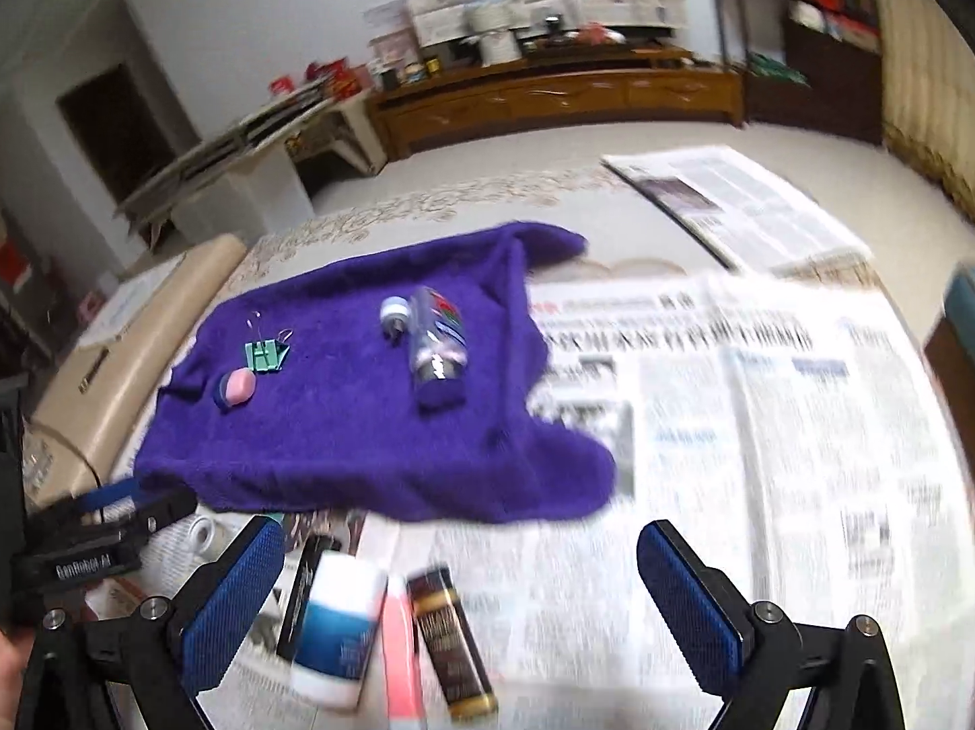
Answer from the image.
[request] If the towel at column 331, row 430 were pushed a little toward the left edge of the frame, would it get farther from the centre?
(A) no
(B) yes
[reply] (B) yes
[request] Measuring in pixels up from the bottom edge of the photo, is the pink tube at a lesser height than the bottle at column 439, row 348?
(A) no
(B) yes
[reply] (B) yes
